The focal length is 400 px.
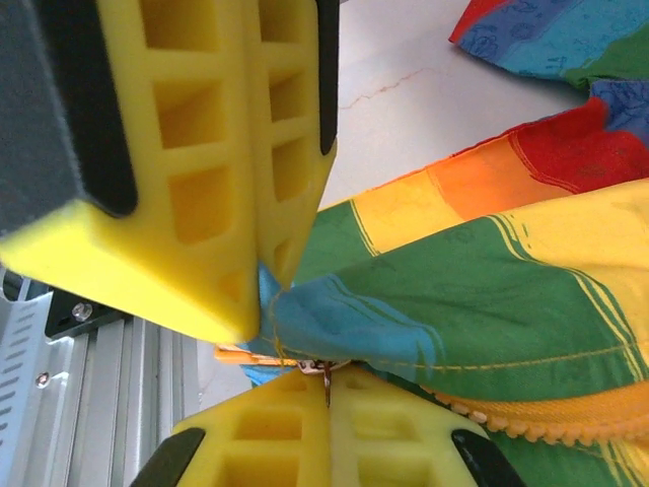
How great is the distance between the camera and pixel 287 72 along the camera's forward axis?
0.214 feet

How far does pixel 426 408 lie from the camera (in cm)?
7.1

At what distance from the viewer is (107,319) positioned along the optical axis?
288 millimetres

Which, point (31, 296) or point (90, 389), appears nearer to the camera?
point (90, 389)

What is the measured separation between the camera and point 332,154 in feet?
0.266

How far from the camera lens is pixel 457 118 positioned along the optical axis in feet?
1.017

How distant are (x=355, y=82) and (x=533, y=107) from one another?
0.160m

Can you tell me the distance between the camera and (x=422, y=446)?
60mm

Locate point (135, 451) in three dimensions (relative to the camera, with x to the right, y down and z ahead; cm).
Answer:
(-11.0, 12.2, 23.1)

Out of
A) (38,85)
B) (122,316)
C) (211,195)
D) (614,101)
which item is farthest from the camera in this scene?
(122,316)

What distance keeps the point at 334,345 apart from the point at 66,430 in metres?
0.257

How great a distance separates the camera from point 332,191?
0.996 feet

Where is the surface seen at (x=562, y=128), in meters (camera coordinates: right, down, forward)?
(0.143, -0.069, 0.236)

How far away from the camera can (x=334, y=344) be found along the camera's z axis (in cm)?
8.1

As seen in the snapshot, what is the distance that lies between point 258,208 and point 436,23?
16.41 inches

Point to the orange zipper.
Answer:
(548, 414)

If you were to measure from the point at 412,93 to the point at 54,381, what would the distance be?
354 mm

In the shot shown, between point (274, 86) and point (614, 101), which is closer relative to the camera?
point (274, 86)
